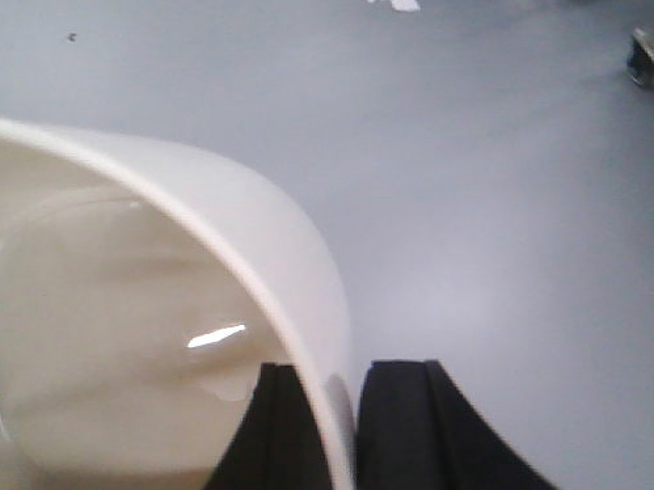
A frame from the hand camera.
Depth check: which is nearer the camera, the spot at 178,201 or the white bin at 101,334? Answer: The spot at 178,201
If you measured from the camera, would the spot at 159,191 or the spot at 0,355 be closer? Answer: The spot at 159,191
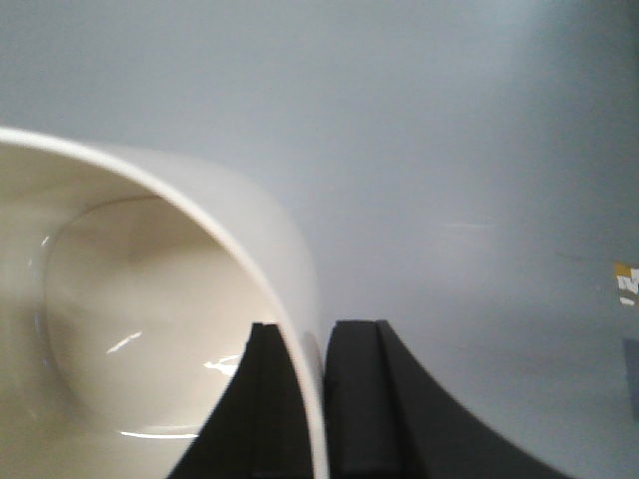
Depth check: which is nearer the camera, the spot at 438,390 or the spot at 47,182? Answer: The spot at 438,390
